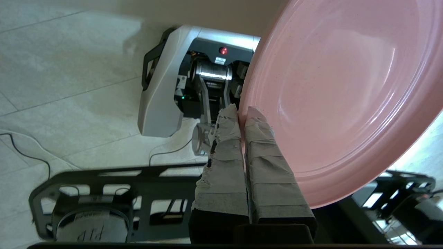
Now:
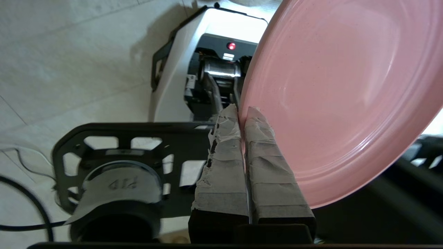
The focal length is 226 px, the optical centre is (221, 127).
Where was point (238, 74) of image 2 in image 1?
[230, 77]
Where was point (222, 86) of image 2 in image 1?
[213, 87]
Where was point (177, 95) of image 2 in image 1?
[168, 95]
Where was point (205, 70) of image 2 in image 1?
[197, 71]
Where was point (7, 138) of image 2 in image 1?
[0, 123]
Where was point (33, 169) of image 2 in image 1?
[26, 152]
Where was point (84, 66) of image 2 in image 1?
[76, 57]
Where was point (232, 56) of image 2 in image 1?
[224, 60]
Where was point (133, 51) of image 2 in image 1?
[126, 45]
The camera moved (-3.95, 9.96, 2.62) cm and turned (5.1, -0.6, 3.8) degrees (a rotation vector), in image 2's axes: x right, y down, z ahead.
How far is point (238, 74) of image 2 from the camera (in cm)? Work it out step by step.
Match in image 1: (230, 77)
Lens distortion: small
Without the rotation = (230, 77) rotated by (-5.1, 0.6, -3.8) degrees = (230, 97)
Shift in y = 97 − 74 = 23 px
Pixels from centre = 97 − 127 = -30 px
Depth = (focal length × move down − pixels from centre × move ahead) / shift = (226 × 9.96 − (-30) × 2.62) / 23 = (2250.96 − (-78.6)) / 23 = 2329.56 / 23 = 101.3 cm
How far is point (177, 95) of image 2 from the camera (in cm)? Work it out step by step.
Match in image 1: (168, 95)
Lens distortion: small
Without the rotation = (168, 95) rotated by (-5.1, 0.6, -3.8) degrees = (170, 119)
Shift in y = 119 − 95 = 24 px
Pixels from centre = 119 − 127 = -8 px
Depth = (focal length × move down − pixels from centre × move ahead) / shift = (226 × 9.96 − (-8) × 2.62) / 24 = (2250.96 − (-20.96)) / 24 = 2271.92 / 24 = 94.7 cm
